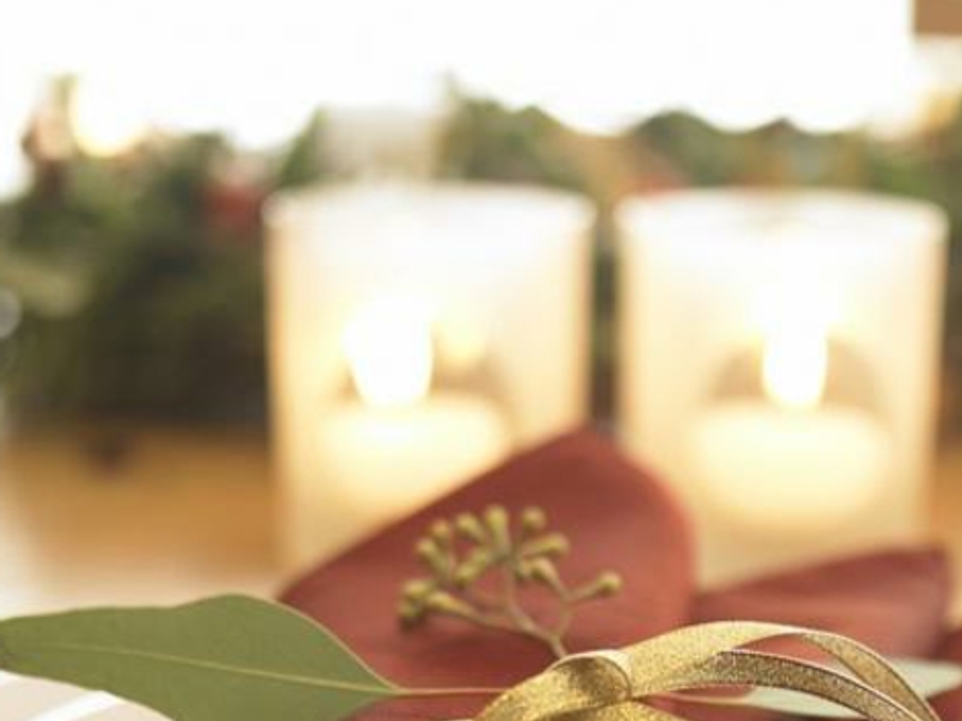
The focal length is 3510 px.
what is distance of the ribbon knot to the camera
A: 1.011 m
B: 0.548 m
B
Please compute the straight-line distance between the candle holder at x=785, y=366 and the green leaf at x=830, y=709.
A: 0.686 m
B: 1.340 m
C: 0.351 m
C
What's the camera depth reading for the dried seed sprig?
A: 0.650 m
B: 1.303 m
C: 0.920 m
A
Camera-wise, the candle holder at x=785, y=366 or the green leaf at x=830, y=709, which is closer?
A: the green leaf
B: the candle holder
A
Please compute the straight-line distance between the ribbon knot at x=554, y=697 and the surface at x=335, y=493.
A: 0.240 m
B: 0.384 m
C: 0.150 m
D: 0.094 m
B
What's the distance between the dried seed sprig at x=497, y=605 and the surface at x=556, y=262?
A: 0.145 m
B: 0.071 m
C: 0.035 m
D: 0.295 m
D
what depth is the surface at x=335, y=493 at
A: 0.925 m
B: 0.499 m
A
